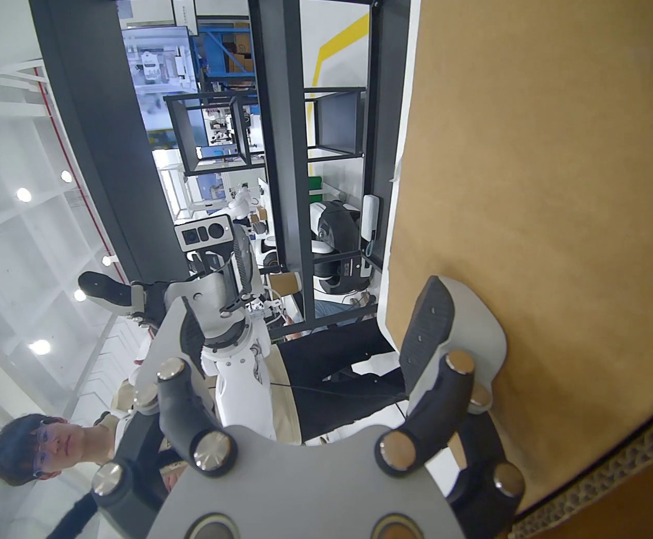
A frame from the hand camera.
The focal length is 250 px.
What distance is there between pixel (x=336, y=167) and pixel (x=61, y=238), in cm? 410.8 centimeters
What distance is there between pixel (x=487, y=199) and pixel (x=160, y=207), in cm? 75.2 centimeters
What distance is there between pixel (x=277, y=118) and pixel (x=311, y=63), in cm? 187.7 centimeters
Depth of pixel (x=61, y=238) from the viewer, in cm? 325.7 centimeters
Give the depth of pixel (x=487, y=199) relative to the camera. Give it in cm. 8.1 centimeters
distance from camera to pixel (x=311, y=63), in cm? 192.2 centimeters
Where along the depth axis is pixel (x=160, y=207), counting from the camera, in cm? 63.4 centimeters
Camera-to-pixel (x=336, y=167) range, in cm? 188.9 centimeters
